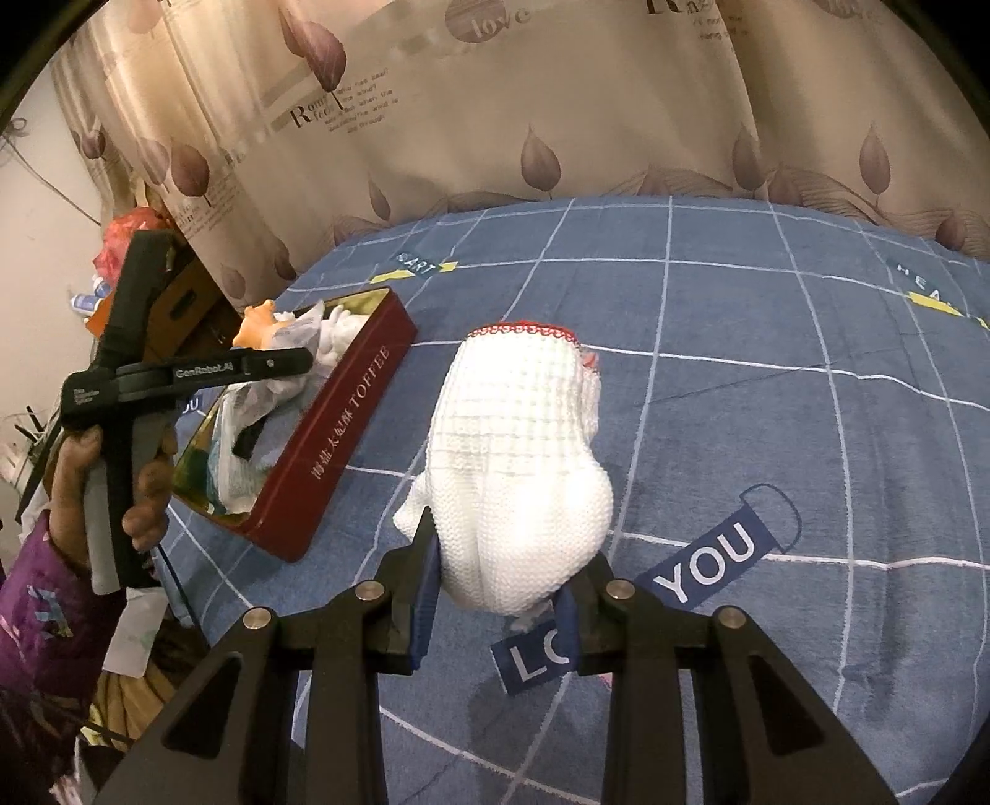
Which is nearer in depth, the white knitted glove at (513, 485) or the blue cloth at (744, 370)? Measured from the camera, the closer of the white knitted glove at (513, 485) and the blue cloth at (744, 370) is the white knitted glove.
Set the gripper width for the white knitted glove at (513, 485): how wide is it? In reality, the white knitted glove at (513, 485) is 5.1 centimeters wide.
